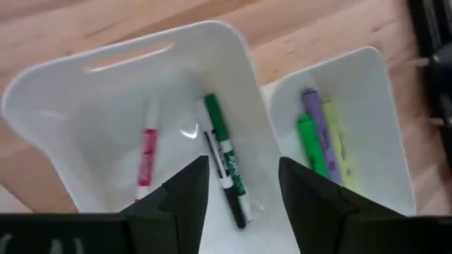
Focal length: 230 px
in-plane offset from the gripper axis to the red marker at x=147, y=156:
left by 80 millimetres, down by 34 millimetres
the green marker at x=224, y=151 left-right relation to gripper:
left
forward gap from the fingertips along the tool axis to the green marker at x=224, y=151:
107 millimetres
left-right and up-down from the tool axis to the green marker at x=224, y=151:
left by 14 millimetres, down by 41 millimetres
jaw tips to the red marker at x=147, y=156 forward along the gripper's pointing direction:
81 millimetres
